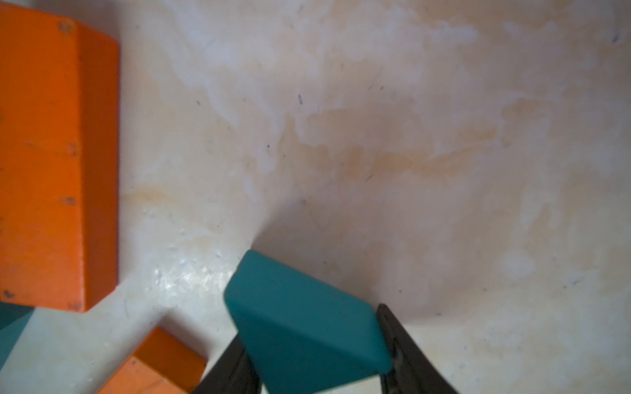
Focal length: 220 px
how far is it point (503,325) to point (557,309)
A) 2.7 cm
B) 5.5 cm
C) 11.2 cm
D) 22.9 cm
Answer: A
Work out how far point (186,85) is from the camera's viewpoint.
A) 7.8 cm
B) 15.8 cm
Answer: A
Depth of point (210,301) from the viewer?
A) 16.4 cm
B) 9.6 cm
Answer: B
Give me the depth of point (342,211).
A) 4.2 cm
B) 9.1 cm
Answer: B
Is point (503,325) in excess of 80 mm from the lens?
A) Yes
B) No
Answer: A
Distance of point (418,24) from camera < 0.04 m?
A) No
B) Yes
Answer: A
